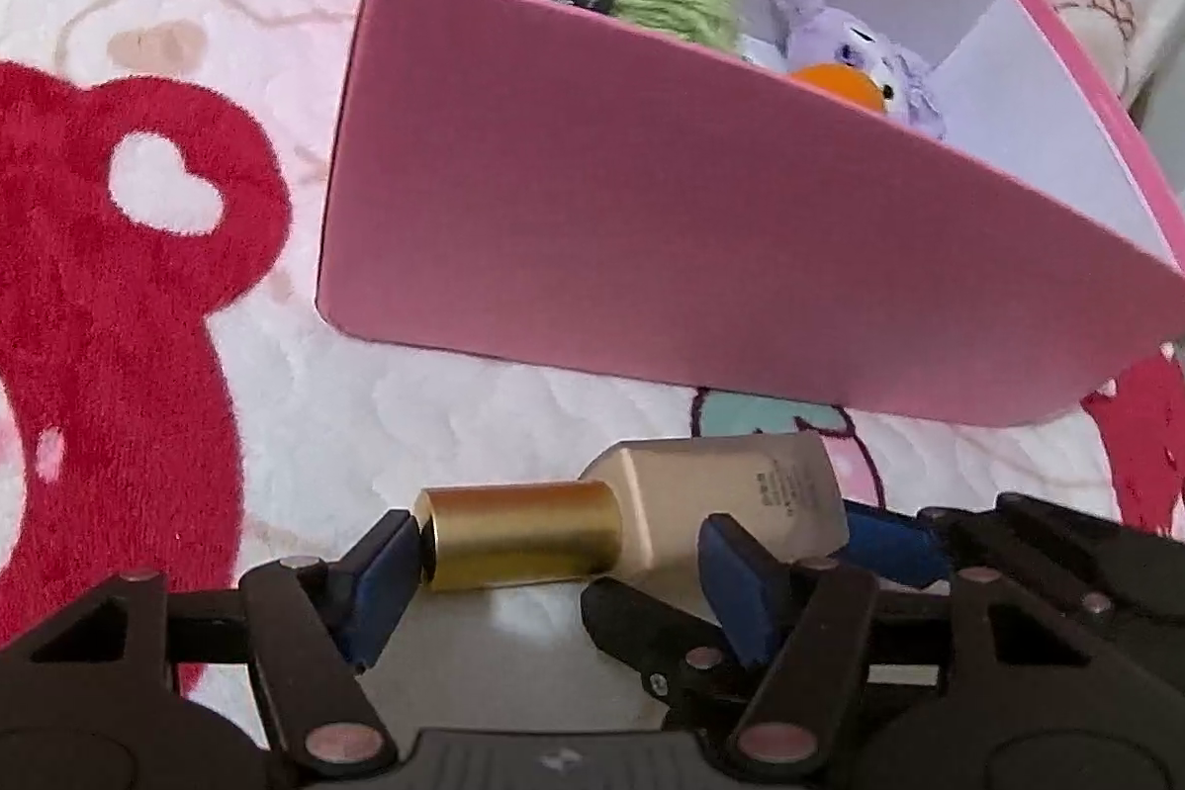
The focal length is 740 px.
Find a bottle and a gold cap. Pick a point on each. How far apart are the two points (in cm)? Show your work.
Bottle: at (628, 521), depth ~ 16.6 cm
Gold cap: at (507, 534), depth ~ 15.6 cm
Gap in the image plane ~ 2.7 cm
Depth gap = 16.6 - 15.6 = 1.0 cm
Distance = sqrt(gap in the image plane**2 + depth gap**2) = sqrt(2.7**2 + 1.0**2) = 2.9 cm
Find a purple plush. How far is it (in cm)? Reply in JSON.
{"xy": [821, 35], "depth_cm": 29.2}
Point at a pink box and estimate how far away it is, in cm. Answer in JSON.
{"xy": [562, 186], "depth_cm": 14.0}
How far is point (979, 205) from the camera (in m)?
0.142
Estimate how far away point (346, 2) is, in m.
0.248
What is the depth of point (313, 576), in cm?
10.6
